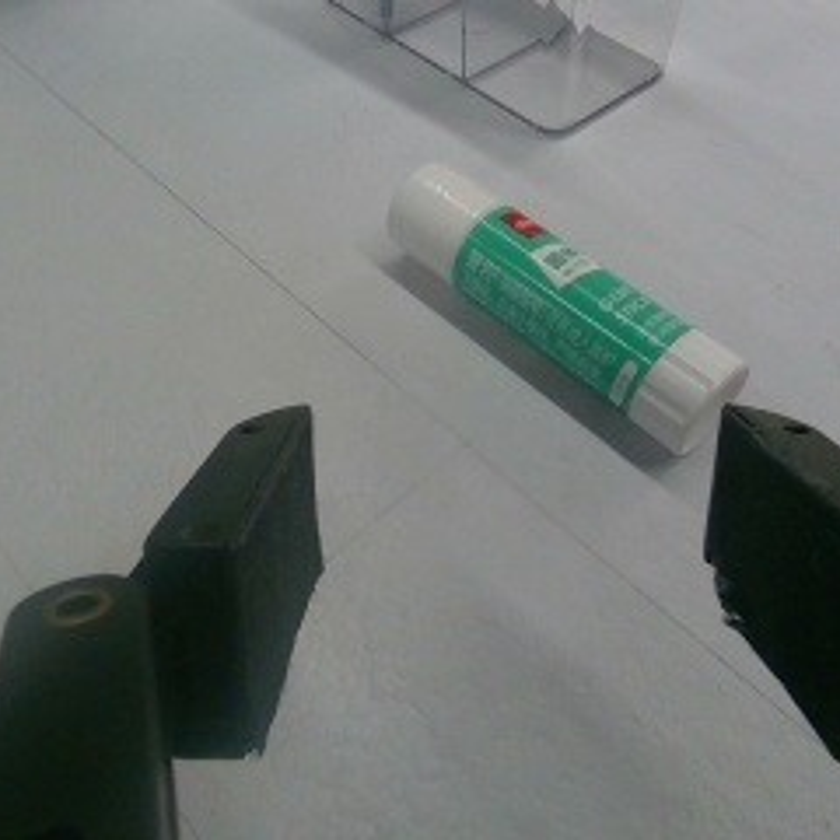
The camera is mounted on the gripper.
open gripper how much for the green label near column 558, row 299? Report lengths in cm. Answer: Approximately 2.2 centimetres.
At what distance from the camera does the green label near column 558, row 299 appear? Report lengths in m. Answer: 0.174 metres from the camera.
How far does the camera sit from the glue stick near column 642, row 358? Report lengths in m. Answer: It's roughly 0.165 metres from the lens.
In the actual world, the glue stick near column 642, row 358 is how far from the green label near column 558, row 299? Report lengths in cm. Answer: Close to 2.4 centimetres.
